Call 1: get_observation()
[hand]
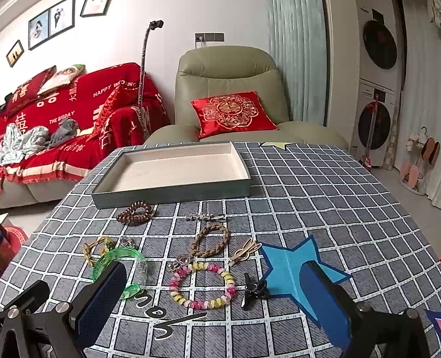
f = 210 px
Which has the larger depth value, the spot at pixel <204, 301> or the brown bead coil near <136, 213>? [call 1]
the brown bead coil near <136, 213>

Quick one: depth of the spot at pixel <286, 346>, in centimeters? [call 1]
13.7 centimeters

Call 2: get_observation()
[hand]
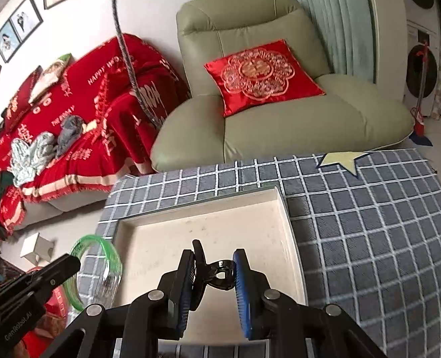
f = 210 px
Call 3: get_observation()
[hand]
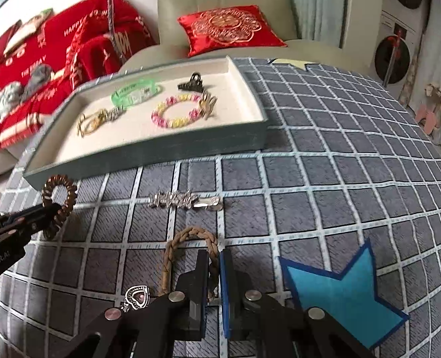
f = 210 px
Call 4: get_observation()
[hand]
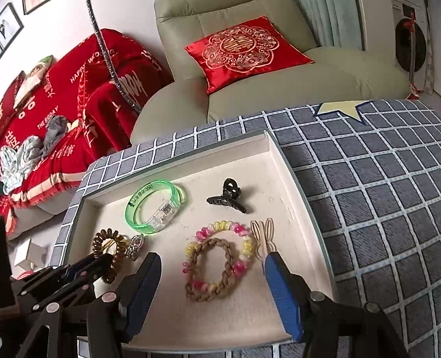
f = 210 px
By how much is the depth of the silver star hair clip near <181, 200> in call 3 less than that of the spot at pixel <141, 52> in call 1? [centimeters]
135.5 centimeters

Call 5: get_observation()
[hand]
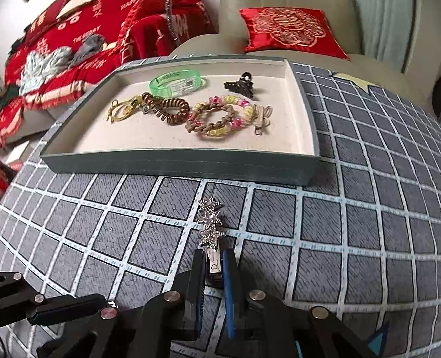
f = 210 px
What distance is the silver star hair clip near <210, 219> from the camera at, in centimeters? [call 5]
14.5 centimeters

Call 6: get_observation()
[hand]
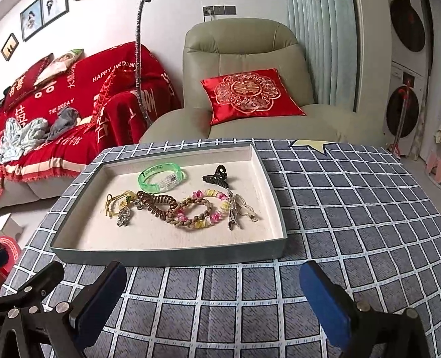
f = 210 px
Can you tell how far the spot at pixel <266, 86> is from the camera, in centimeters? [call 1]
132.2 centimeters

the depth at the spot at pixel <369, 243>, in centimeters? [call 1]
24.4 centimeters

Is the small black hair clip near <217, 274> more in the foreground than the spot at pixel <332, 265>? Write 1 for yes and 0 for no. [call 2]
1

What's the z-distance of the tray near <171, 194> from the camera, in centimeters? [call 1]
33.8 centimeters

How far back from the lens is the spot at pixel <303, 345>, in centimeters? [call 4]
11.0 centimeters

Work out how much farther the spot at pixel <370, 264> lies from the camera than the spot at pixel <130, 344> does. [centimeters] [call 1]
7.3 centimeters

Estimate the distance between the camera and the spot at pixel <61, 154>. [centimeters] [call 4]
85.4 centimeters

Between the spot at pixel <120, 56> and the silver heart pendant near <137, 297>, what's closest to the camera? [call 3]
the silver heart pendant near <137, 297>

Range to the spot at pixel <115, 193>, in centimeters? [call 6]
31.9 centimeters

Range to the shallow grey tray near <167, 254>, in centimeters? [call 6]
18.7 centimeters

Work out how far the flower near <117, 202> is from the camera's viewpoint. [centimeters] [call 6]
29.7 centimeters

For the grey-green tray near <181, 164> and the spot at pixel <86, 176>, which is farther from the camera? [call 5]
the spot at pixel <86, 176>

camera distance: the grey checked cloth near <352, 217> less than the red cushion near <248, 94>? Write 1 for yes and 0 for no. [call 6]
1

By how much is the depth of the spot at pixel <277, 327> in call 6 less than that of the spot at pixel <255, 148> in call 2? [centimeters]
45.3 centimeters

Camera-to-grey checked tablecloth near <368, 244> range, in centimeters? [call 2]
22.9 centimeters

